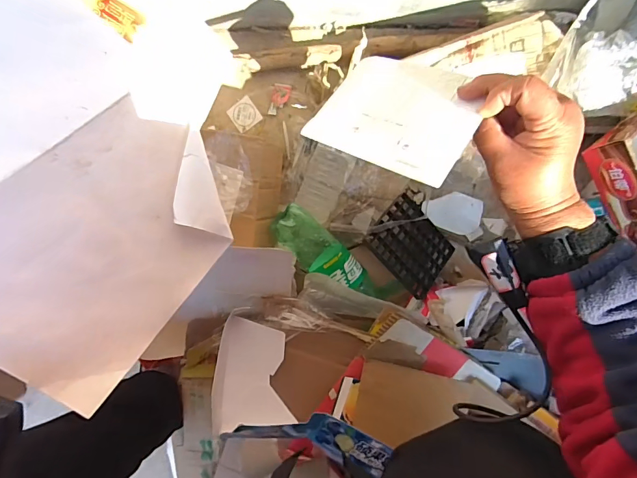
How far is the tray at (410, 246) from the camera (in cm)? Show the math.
Opposite edges: (381, 215), (438, 275)
Real span ≈ 12.9 cm
Span in the image = √((438 − 381)² + (275 − 215)²) = 83 px
Focal length ≈ 400 px
Depth = focal length × real span / span in the image = 400 × 12.9 / 83 = 62.2 cm
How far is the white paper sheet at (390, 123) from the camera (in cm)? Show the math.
Opposite edges: (337, 88), (470, 141)
Real span ≈ 12.8 cm
Span in the image = √((470 − 337)² + (141 − 88)²) = 143 px
Depth = focal length × real span / span in the image = 400 × 12.8 / 143 = 35.8 cm
